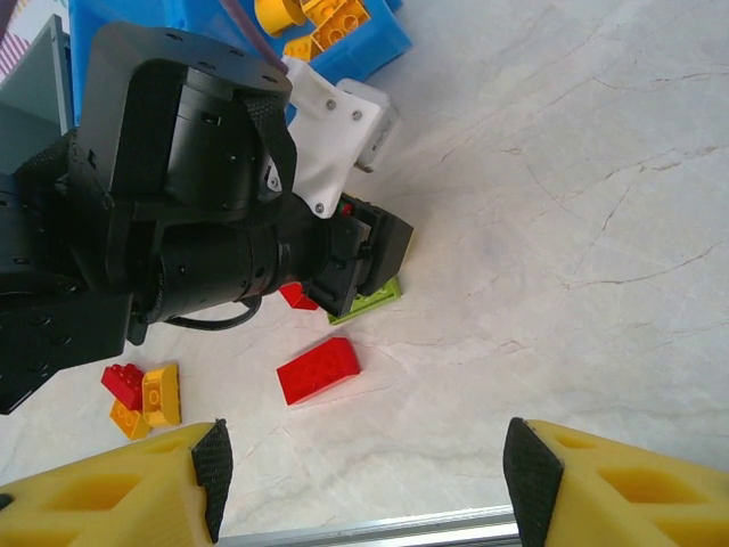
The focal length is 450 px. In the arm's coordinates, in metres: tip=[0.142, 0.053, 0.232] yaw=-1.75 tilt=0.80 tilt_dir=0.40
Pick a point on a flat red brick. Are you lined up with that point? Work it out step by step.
Flat red brick: pixel (319, 370)
Going straight down, the gripper lands at: (541, 383)
Error right in the image ≈ -0.160 m
Error up in the image ≈ 0.009 m
Image right, in the arm's axes = (cos(yaw), sin(yaw)) = (cos(-1.75), sin(-1.75)) = (-0.178, -0.984)
Image up, in the arm's axes = (-sin(yaw), cos(yaw)) = (0.984, -0.178)
Move = error right × image right + error up × image up = -0.160 × (-0.178, -0.984) + 0.009 × (0.984, -0.178) = (0.037, 0.156) m
Target = tip + move = (0.142, 0.053) + (0.037, 0.156) = (0.179, 0.209) m
Distance to move = √(0.037² + 0.156²) = 0.160 m
Lined up (within 0.02 m)? 0.160 ≥ 0.02, so no
